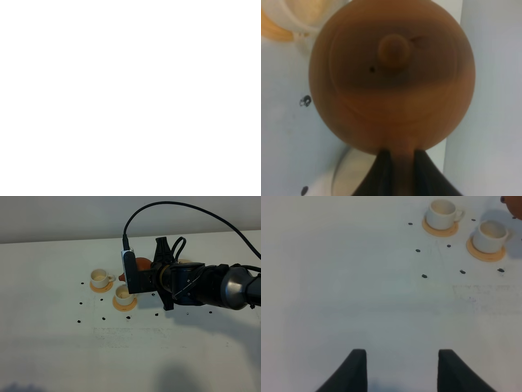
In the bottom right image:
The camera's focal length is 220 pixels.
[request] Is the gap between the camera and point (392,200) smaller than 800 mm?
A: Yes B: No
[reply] A
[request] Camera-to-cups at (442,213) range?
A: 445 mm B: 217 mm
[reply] A
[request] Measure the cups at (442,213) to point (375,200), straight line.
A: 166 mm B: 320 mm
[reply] A
